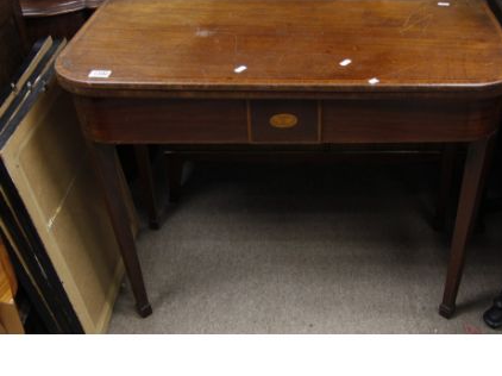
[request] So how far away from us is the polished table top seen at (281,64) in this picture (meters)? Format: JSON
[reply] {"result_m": 1.89}
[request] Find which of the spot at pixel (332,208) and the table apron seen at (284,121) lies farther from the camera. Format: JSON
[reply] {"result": "spot at pixel (332,208)"}
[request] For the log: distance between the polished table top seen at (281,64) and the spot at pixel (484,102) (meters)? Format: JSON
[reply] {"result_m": 0.44}
